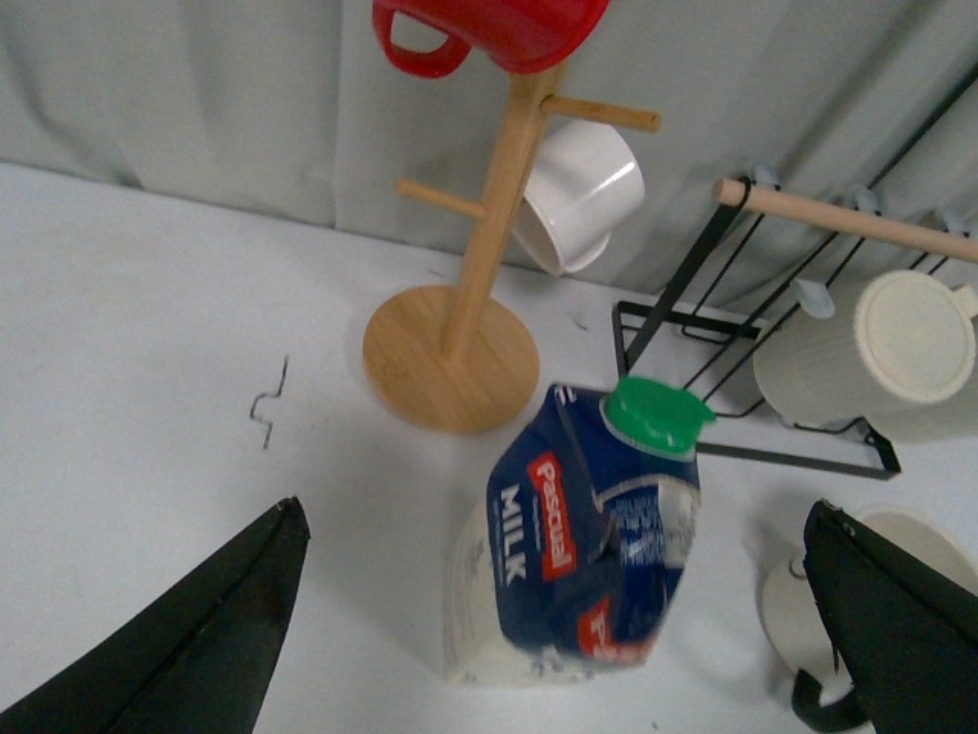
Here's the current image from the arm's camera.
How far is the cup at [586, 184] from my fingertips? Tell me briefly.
Something like 26.6 cm.
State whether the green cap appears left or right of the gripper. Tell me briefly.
Right for the green cap.
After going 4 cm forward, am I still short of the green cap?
yes
